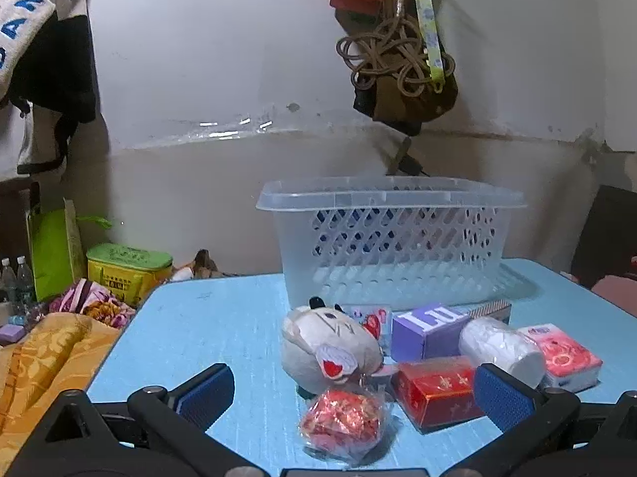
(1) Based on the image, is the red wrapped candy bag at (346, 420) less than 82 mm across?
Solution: yes
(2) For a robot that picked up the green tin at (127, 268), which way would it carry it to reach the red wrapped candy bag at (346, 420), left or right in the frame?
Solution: right
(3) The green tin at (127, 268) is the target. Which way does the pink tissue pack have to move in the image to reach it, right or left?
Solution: left
